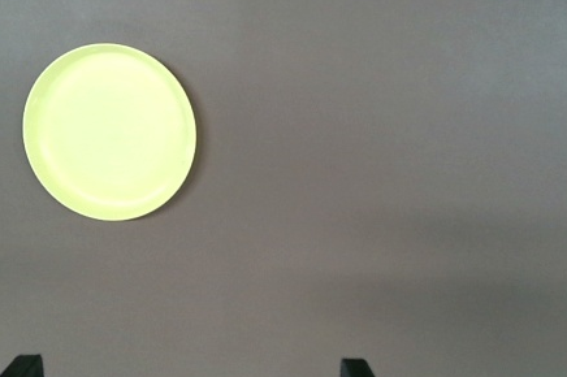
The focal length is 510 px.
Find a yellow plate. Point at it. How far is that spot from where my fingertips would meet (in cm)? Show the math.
Where the fingertips would meet: at (197, 371), depth ~ 16.4 cm
Yellow plate: at (107, 120), depth ~ 53.9 cm
Ahead = object depth - fingertip depth = 53.9 - 16.4 = 37.5 cm
Right of the fingertips ~ -12.1 cm
Down from the fingertips ~ -13.2 cm
Straight-line distance = sqrt(ahead**2 + right**2 + down**2) = sqrt(37.5**2 + (-12.1)**2 + (-13.2)**2) = 41.6 cm
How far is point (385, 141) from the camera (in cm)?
52.2
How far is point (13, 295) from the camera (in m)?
0.584
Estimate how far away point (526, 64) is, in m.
0.499
